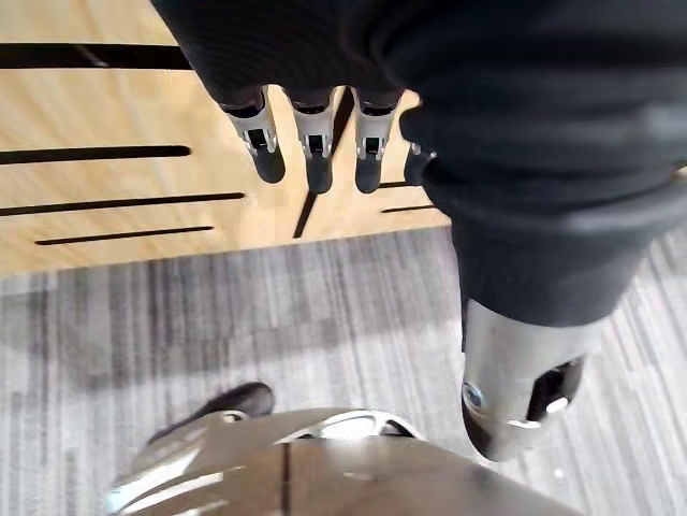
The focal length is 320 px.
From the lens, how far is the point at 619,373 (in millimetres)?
796

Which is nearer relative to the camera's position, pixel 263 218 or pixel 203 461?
pixel 203 461

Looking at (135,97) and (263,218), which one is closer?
(135,97)

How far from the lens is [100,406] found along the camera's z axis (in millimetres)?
528

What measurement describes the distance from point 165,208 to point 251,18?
391mm

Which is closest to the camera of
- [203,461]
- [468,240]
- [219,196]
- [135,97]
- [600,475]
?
[468,240]

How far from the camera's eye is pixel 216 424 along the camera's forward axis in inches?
9.35

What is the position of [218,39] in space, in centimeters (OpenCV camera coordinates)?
(-3.0, -5.2, 7.3)

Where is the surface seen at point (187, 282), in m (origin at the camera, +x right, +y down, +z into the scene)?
(-0.313, 0.027, 0.614)

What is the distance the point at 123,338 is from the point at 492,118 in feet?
2.23

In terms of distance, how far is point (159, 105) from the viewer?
0.26 meters

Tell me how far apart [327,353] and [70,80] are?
0.53 metres

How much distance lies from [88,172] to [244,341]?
38.1cm

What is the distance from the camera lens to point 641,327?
858mm

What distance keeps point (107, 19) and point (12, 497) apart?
0.66 meters

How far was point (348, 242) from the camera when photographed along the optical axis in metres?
0.72

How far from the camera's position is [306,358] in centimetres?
62.5

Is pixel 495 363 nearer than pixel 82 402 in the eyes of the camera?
Yes

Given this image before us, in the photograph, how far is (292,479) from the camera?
151 mm

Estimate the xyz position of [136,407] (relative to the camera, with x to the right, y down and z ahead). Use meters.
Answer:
(-0.359, 0.232, 0.540)

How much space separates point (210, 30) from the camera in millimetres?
71

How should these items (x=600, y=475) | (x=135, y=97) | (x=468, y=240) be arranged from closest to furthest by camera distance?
(x=468, y=240) < (x=135, y=97) < (x=600, y=475)

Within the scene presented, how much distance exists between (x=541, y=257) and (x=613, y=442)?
0.96 m
